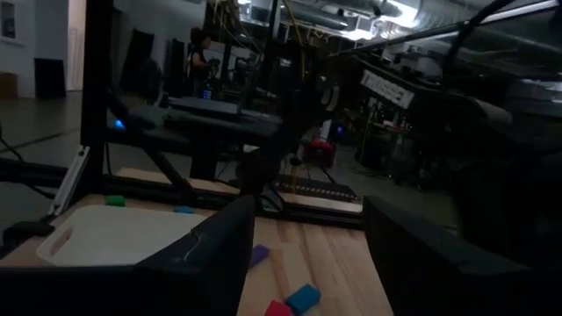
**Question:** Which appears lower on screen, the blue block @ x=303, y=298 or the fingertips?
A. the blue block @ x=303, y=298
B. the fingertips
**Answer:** A. the blue block @ x=303, y=298

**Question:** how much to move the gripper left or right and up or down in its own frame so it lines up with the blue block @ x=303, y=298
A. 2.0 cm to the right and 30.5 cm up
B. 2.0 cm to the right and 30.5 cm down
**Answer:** B. 2.0 cm to the right and 30.5 cm down

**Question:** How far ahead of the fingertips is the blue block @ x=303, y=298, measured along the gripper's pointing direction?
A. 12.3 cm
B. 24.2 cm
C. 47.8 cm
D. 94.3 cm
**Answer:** B. 24.2 cm

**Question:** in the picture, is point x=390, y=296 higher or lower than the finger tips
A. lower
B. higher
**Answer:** A. lower

